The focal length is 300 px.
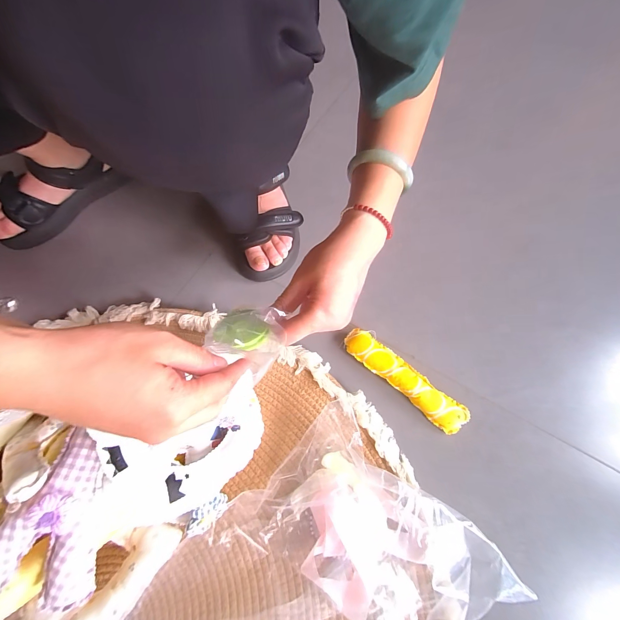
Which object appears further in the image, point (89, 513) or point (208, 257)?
point (208, 257)

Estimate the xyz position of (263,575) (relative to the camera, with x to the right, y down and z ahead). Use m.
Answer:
(-0.056, 0.319, 0.366)

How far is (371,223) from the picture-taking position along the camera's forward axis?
0.290 metres

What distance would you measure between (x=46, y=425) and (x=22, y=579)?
147 mm

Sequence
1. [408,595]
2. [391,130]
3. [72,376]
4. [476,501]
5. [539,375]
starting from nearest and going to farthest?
1. [72,376]
2. [391,130]
3. [408,595]
4. [476,501]
5. [539,375]

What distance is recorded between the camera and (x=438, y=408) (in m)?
0.424

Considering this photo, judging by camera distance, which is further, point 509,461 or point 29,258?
point 29,258

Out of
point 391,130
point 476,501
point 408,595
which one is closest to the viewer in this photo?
point 391,130

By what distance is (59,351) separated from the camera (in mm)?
167

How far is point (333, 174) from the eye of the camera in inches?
25.99

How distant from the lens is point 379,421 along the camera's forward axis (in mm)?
427

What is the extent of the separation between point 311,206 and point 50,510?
24.93 inches

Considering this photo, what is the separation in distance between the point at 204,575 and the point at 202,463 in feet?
0.455

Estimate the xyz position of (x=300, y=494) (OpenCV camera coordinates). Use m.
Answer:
(-0.013, 0.234, 0.387)

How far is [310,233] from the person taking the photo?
696mm

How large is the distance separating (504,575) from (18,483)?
1.603 ft

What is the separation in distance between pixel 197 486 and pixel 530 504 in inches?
17.02

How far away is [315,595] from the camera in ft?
1.185

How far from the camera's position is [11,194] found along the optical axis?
481 mm

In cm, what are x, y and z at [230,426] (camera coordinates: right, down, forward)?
(-10.1, 14.8, 38.6)

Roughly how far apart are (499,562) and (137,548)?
1.312 feet

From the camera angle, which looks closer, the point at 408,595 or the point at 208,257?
the point at 408,595

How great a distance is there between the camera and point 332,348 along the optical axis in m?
0.468
